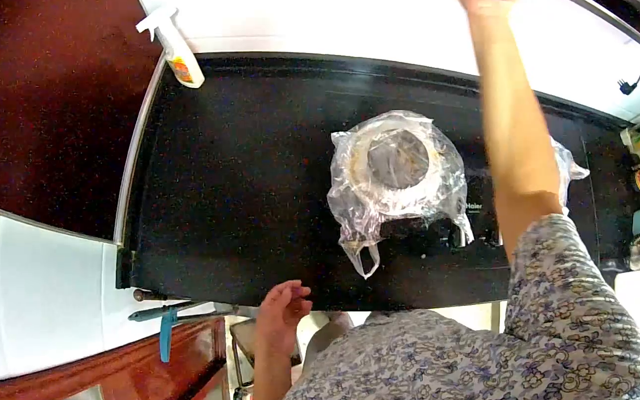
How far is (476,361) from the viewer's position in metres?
0.198

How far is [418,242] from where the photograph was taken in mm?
649

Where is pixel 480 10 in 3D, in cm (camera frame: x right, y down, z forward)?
(16.7, -21.1, 25.2)

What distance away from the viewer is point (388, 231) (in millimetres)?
652

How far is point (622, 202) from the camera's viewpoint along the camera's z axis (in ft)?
2.173

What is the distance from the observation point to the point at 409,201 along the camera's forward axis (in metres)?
0.635

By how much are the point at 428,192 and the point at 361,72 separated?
346 millimetres

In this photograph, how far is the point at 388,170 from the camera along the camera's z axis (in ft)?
2.024

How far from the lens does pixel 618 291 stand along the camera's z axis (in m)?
0.567

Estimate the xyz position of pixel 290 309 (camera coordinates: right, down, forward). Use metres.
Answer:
(-0.049, 0.169, 0.448)

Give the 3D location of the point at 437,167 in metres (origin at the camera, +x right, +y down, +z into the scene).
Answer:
(0.267, -0.074, 0.657)

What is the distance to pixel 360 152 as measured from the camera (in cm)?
64.3

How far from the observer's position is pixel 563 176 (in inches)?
24.63

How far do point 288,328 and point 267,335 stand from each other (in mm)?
40
